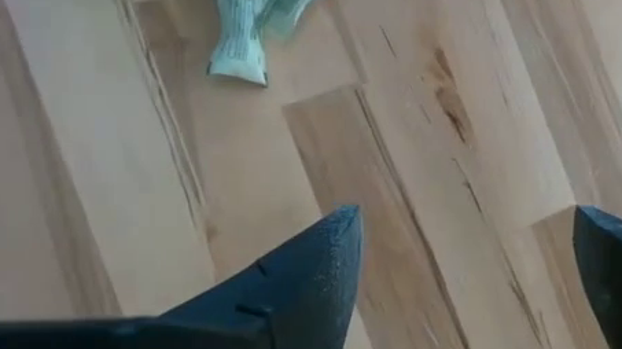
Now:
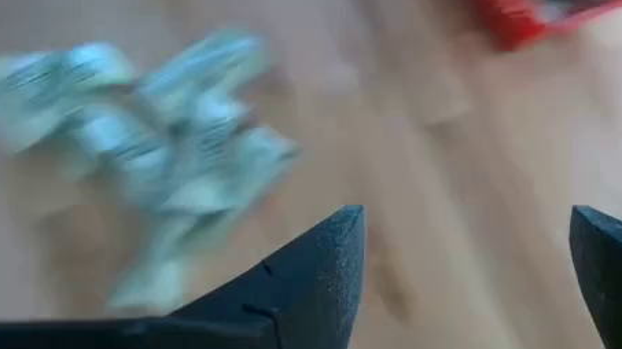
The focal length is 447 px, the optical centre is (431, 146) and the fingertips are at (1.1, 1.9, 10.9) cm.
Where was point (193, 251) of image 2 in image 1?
[269, 37]
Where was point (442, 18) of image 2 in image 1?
out of view
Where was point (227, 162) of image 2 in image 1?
out of view
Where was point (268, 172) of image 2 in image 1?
out of view
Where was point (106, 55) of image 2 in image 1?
out of view
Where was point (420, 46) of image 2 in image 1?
out of view
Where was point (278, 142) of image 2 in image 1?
out of view
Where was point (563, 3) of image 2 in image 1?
out of view
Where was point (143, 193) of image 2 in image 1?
out of view
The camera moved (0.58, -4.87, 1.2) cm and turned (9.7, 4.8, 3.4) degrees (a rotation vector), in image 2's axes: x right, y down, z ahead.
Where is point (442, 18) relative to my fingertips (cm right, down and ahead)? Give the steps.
In image 1: out of view, so can't triangulate
Depth ~ 28.7 cm
Right of the camera = (x - centre x) * depth / focal length = (442 - 431) * 28.7 / 447 = 0.7 cm
Down from the camera = (y - centre y) * depth / focal length = (18 - 146) * 28.7 / 447 = -8.2 cm
Offset = (right, down, depth) - fingertips = (0.7, -8.2, 28.7) - (1.1, 1.9, 10.9) = (-0.4, -10.1, 17.8) cm
If I closed now, would that point be between the fingertips? no
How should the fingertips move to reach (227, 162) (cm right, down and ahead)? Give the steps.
In image 1: out of view, so can't triangulate
Depth ~ 19.9 cm
Right of the camera = (x - centre x) * depth / focal length = (227 - 431) * 19.9 / 447 = -9.1 cm
Down from the camera = (y - centre y) * depth / focal length = (162 - 146) * 19.9 / 447 = 0.7 cm
Offset = (right, down, depth) - fingertips = (-9.1, 0.7, 19.9) - (1.1, 1.9, 10.9) = (-10.2, -1.2, 9.0) cm
If I closed now, would that point be between the fingertips? no
